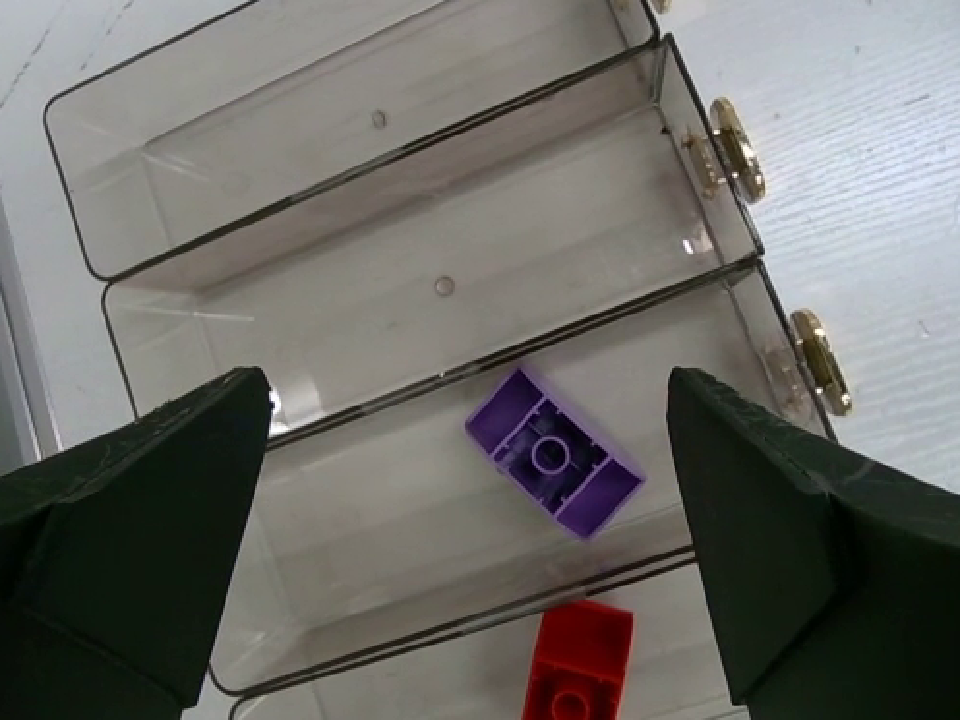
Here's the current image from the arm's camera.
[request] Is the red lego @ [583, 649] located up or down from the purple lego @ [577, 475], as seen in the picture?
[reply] down
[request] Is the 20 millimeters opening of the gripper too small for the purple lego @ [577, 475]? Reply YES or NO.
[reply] YES
